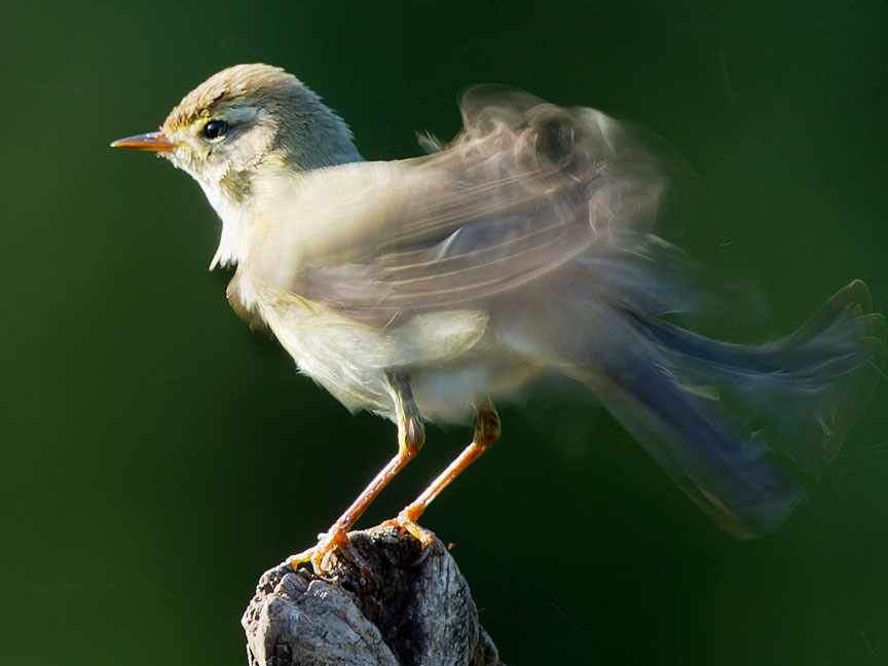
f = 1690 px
What's the distance to the spot at pixel (266,130) from the camera position? In inches, please. Roughly 10.7 in
I want to know how far the spot at pixel (290,298) is from the bird at pixel (507,292). In inches, please. Roughly 1.4 in
distance camera the bird at pixel (507,292)
In inches, please. Roughly 9.2 in
Give the depth of the spot at pixel (290,298) relative to the camera. In inches, please. Roughly 9.9 in
The spot at pixel (234,144) — depth? In inches, please. Roughly 10.8 in
